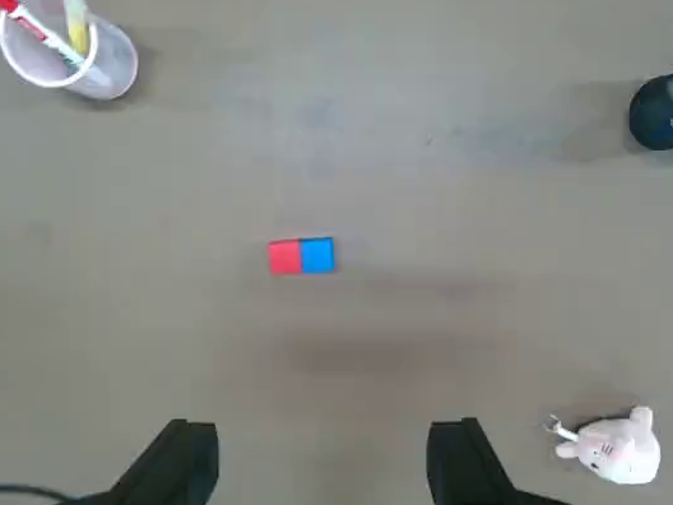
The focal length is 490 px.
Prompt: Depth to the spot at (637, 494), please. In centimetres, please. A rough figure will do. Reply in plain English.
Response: Somewhere near 62 centimetres.

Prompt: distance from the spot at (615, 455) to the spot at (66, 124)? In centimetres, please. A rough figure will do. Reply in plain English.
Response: About 76 centimetres.

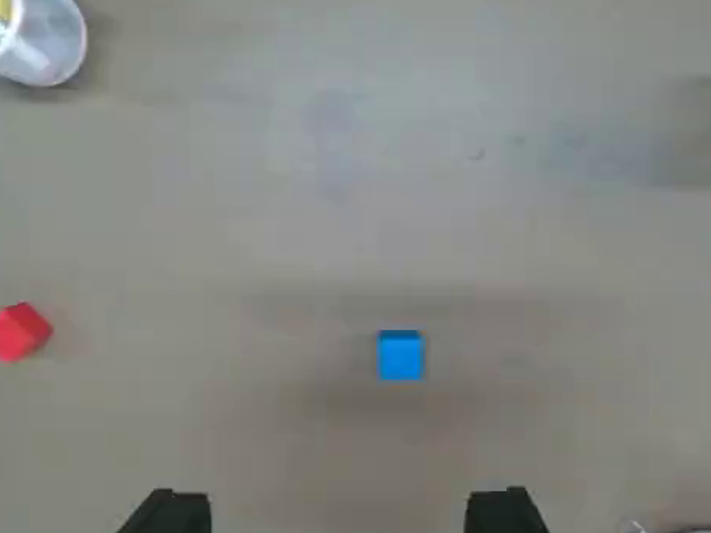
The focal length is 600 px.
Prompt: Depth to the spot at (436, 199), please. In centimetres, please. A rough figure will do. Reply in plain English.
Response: Somewhere near 51 centimetres.

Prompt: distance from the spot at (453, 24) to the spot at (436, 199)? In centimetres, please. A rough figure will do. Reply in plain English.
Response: About 14 centimetres.

